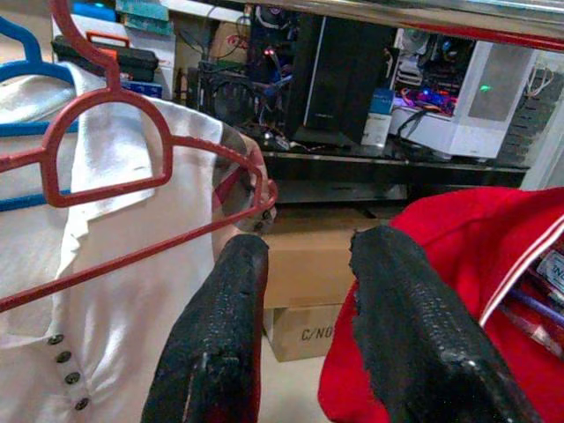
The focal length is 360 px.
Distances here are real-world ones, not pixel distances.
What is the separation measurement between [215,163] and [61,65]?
12.8 centimetres

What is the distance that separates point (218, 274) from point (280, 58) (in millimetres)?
998

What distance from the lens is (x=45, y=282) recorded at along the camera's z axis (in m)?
0.244

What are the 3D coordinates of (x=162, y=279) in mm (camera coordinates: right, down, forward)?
(-97, 60, 298)

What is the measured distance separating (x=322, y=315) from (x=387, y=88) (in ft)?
2.324

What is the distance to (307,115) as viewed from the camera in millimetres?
836

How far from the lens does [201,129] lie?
30.3 centimetres

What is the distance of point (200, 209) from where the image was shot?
0.301 m

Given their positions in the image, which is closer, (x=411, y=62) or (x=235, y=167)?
(x=235, y=167)

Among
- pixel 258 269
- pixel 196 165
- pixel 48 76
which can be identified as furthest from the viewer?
pixel 196 165

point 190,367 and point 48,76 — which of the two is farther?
point 48,76

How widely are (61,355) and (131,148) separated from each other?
16.2 cm

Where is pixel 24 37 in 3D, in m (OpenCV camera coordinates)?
(-0.148, -0.100, 0.209)

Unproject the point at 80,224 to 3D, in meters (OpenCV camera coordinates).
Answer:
(-0.133, 0.011, 0.239)

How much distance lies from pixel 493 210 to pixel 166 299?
0.270 m

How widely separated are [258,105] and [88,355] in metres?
0.839

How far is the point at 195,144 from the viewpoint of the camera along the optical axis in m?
0.276

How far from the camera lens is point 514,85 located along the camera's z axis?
3.220ft

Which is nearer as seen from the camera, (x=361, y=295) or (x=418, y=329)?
(x=418, y=329)

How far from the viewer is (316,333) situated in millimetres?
1145

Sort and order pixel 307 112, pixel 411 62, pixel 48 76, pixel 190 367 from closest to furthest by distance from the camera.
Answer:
pixel 190 367, pixel 48 76, pixel 307 112, pixel 411 62

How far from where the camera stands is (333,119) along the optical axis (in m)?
0.859

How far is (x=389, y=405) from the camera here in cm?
7.0
